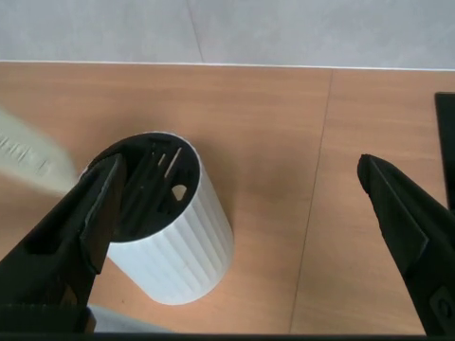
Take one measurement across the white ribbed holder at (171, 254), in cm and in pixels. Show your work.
Real size ≈ 14.8 cm
Edge pixels: (143, 289), (217, 199)
Apparent size = √((217 − 143)² + (289 − 199)²) = 117 px
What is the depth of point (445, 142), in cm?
52.6
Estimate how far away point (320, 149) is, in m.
0.577
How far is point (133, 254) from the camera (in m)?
0.315
